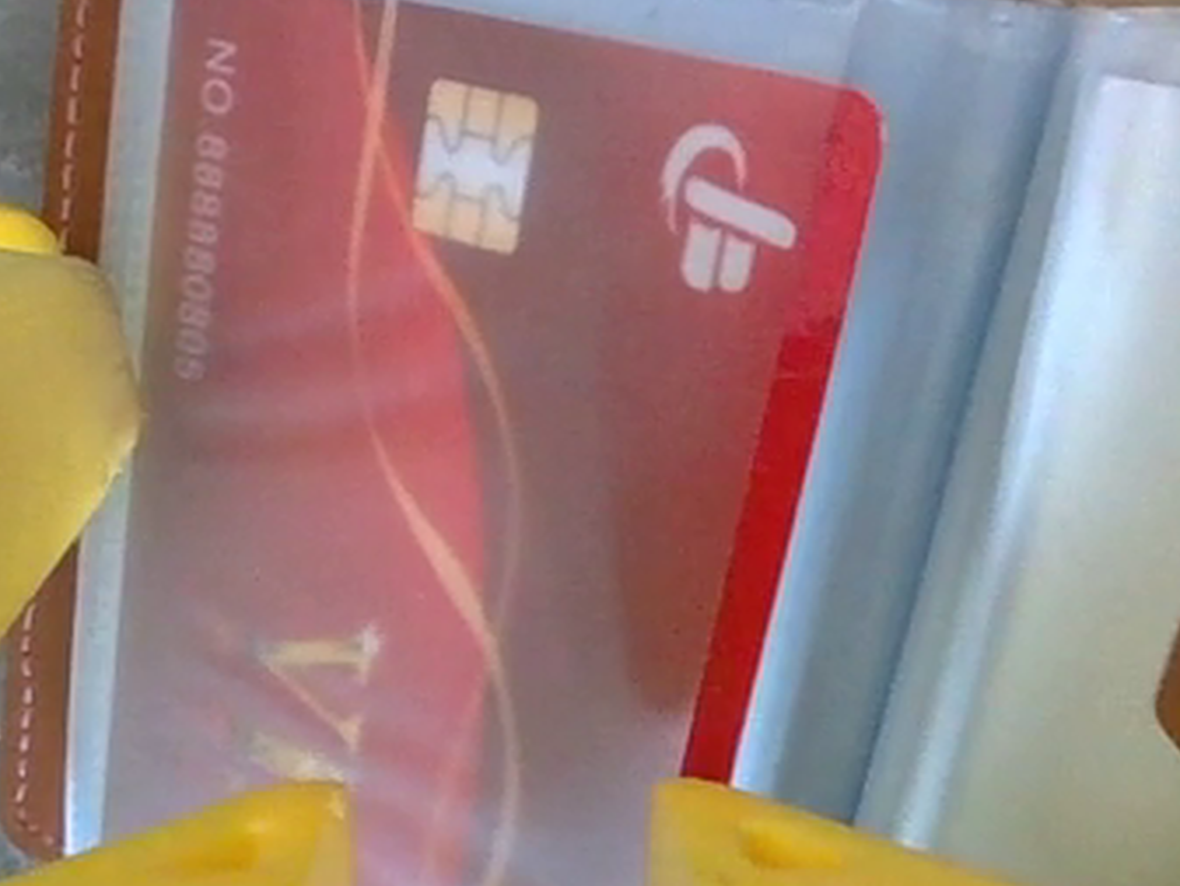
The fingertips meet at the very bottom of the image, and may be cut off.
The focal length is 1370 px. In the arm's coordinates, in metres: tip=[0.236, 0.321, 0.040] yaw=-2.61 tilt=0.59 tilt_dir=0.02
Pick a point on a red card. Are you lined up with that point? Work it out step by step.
Red card: at (453, 488)
Spot straight below the gripper: (559, 794)
Error right in the image ≈ -0.009 m
Error up in the image ≈ 0.023 m
Image right, in the arm's axes = (cos(yaw), sin(yaw)) = (cos(-2.61), sin(-2.61)) = (-0.862, -0.507)
Image up, in the arm's axes = (-sin(yaw), cos(yaw)) = (0.507, -0.862)
Move = error right × image right + error up × image up = -0.009 × (-0.862, -0.507) + 0.023 × (0.507, -0.862) = (0.019, -0.015) m
Target = tip + move = (0.236, 0.321) + (0.019, -0.015) = (0.255, 0.306) m
Distance to move = √(0.019² + (-0.015)²) = 0.024 m
Lined up (within 0.02 m)? 0.024 ≥ 0.02, so no
